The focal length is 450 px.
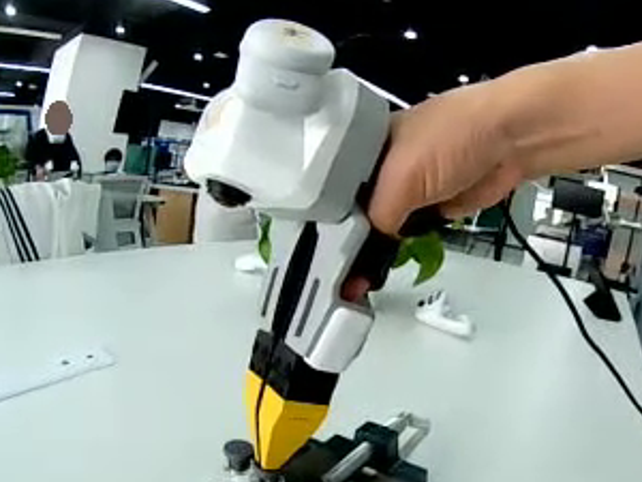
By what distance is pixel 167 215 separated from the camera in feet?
14.906

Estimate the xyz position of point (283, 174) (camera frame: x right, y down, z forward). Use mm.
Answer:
(-16, -26, 179)

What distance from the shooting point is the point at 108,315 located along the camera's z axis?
61.8cm

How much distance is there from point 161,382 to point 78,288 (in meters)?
0.419

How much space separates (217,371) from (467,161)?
385mm

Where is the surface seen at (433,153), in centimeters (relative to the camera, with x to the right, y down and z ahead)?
(4.7, -3.9, 19.1)

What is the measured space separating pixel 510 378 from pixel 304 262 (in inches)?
16.80

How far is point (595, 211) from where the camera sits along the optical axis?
12.013ft

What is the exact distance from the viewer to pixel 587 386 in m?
0.515

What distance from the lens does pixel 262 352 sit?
23.0cm

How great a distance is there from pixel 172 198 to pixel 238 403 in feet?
14.604

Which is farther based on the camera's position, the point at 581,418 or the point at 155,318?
the point at 155,318

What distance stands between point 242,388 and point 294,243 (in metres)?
0.264

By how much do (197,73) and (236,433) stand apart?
661.9cm

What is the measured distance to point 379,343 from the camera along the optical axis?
0.627 metres

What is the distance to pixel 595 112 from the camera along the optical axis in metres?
0.173

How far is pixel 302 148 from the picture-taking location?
18.0cm

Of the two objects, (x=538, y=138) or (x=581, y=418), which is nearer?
(x=538, y=138)

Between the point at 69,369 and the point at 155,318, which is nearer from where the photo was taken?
the point at 69,369

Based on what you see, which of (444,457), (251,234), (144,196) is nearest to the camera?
(444,457)

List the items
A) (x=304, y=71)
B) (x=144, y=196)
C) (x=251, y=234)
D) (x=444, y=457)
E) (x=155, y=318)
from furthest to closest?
(x=144, y=196)
(x=251, y=234)
(x=155, y=318)
(x=444, y=457)
(x=304, y=71)

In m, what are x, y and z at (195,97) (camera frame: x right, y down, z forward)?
(-1.922, -2.116, 6.294)

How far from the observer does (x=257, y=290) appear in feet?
2.815
